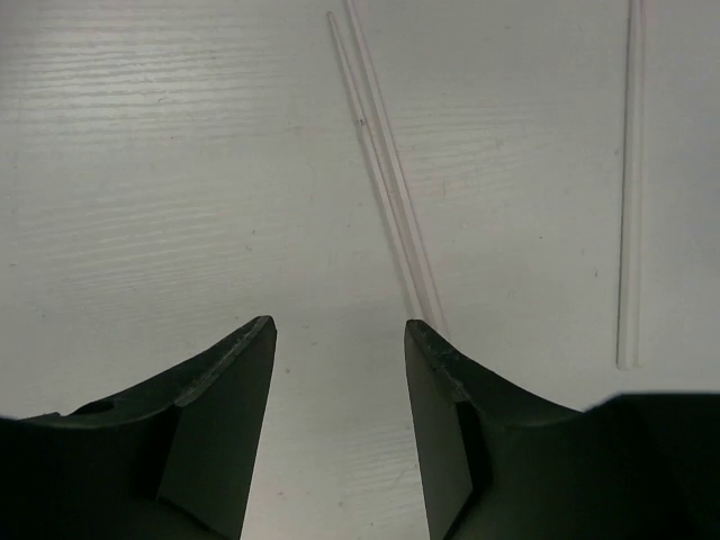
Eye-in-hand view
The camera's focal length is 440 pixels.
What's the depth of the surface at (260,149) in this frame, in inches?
8.2

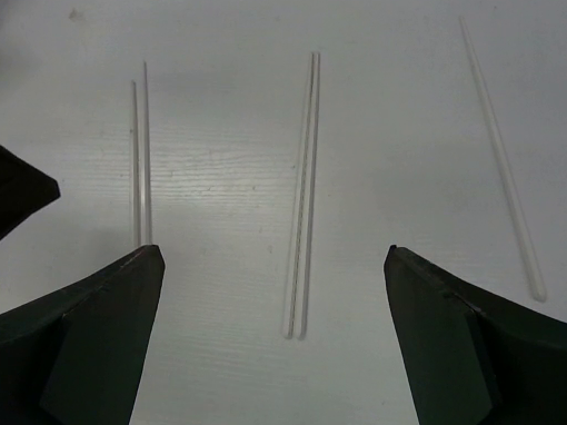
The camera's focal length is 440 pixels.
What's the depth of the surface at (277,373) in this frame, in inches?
12.2

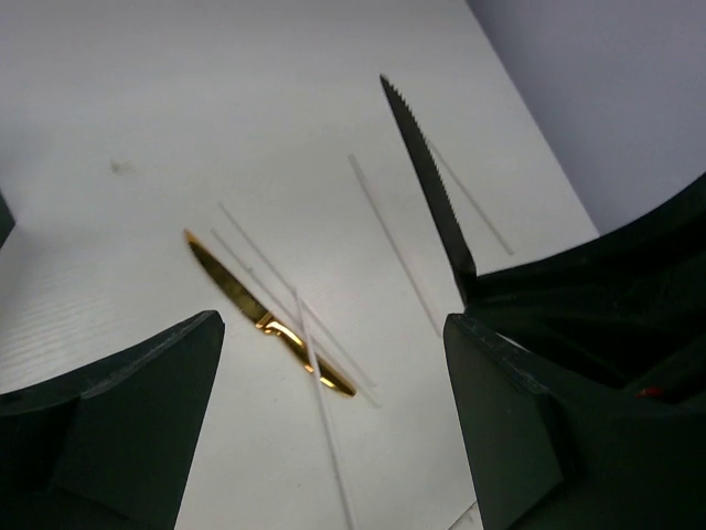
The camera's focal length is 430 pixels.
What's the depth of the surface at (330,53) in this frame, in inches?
21.0

